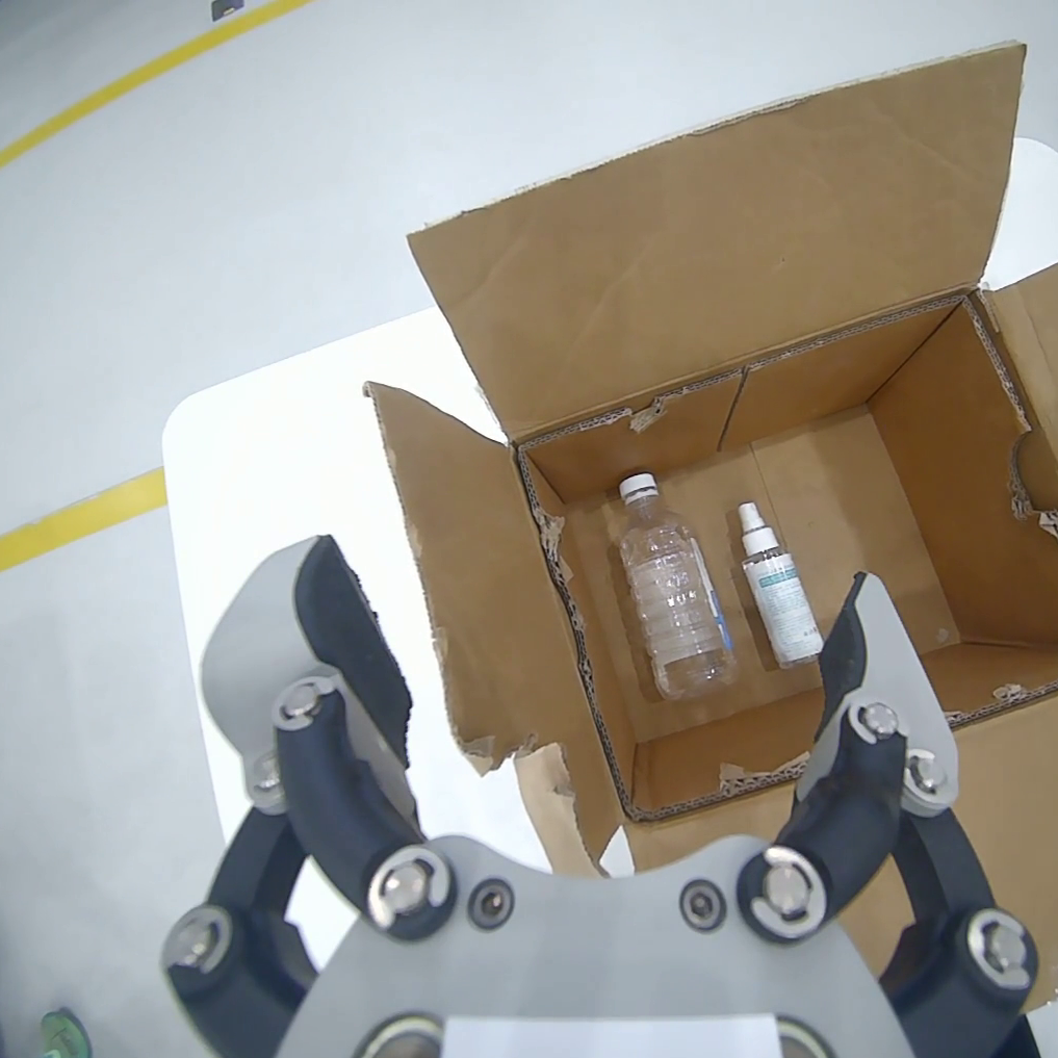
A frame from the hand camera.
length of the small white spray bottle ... 0.138 m.
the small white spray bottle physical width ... 0.039 m.
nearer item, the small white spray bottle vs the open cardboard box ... The open cardboard box.
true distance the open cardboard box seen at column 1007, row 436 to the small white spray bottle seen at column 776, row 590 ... 0.181 m.
